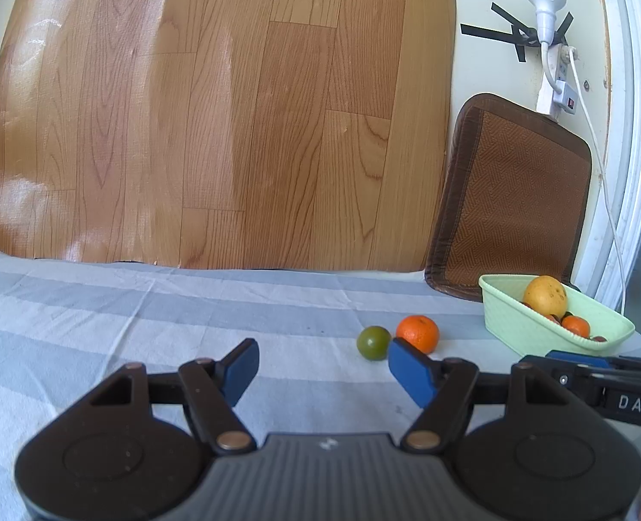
[request] Give me the range from the camera to the point at column 419, row 336. No need to be exact. Reply in plain English.
[reply] 25 cm or so.
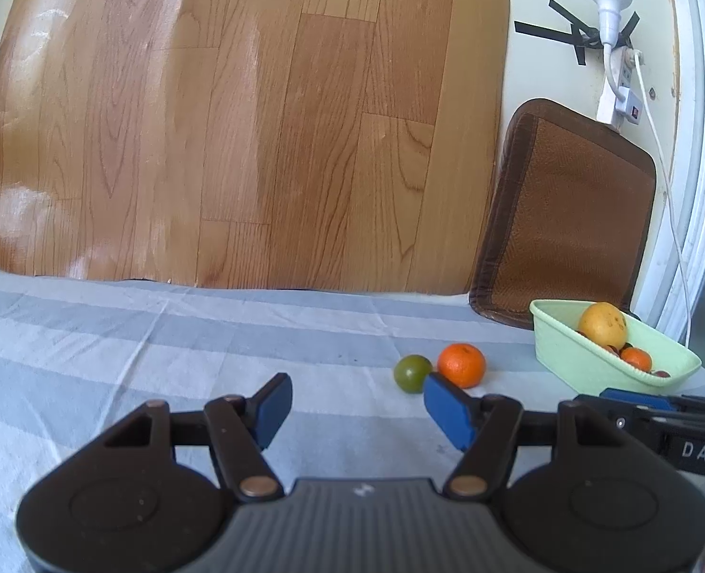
[request] Give me the range from the camera to the point at column 531, row 322. No need to be exact. Reply in plain English.
[reply] 42 cm or so.
